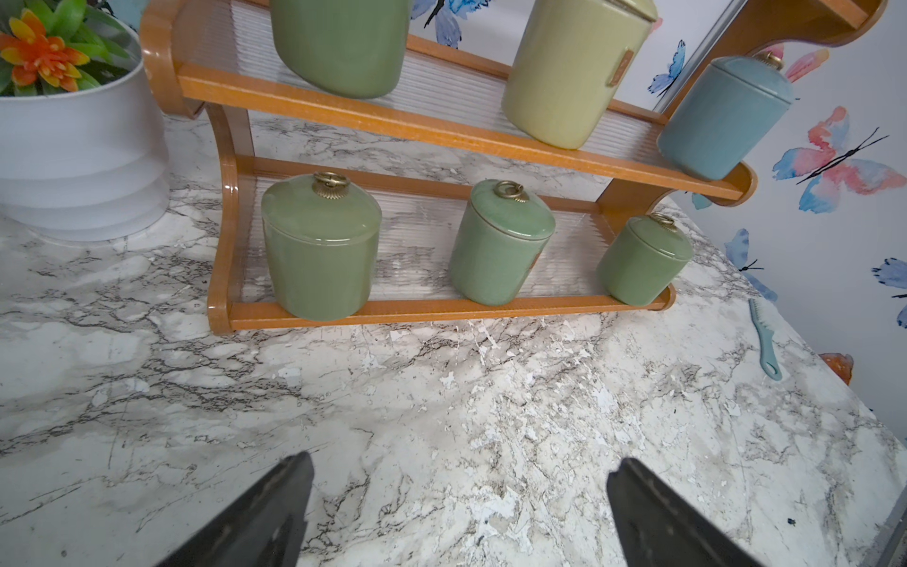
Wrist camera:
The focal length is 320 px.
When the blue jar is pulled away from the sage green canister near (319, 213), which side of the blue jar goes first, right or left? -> Right.
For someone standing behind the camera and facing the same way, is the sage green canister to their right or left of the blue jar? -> Left.
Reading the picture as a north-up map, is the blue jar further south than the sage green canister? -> No.
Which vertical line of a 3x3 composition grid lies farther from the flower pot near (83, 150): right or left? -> Right.
